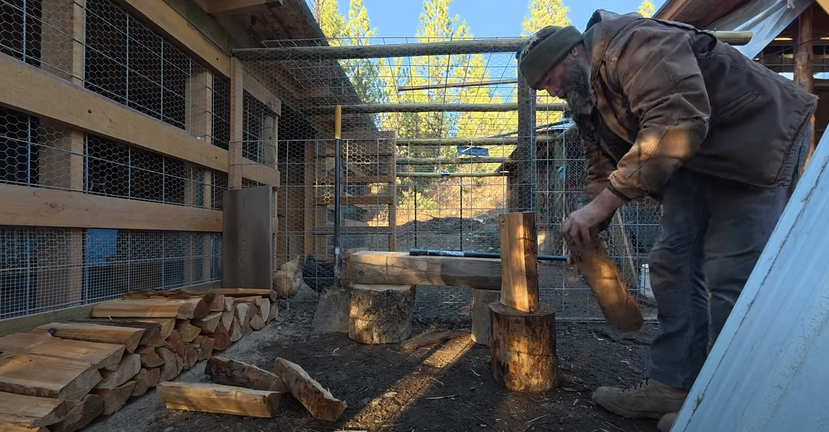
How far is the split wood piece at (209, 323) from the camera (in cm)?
235.7
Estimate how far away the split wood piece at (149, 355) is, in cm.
186.8
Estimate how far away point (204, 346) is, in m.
2.305
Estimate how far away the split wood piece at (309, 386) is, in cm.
150.5
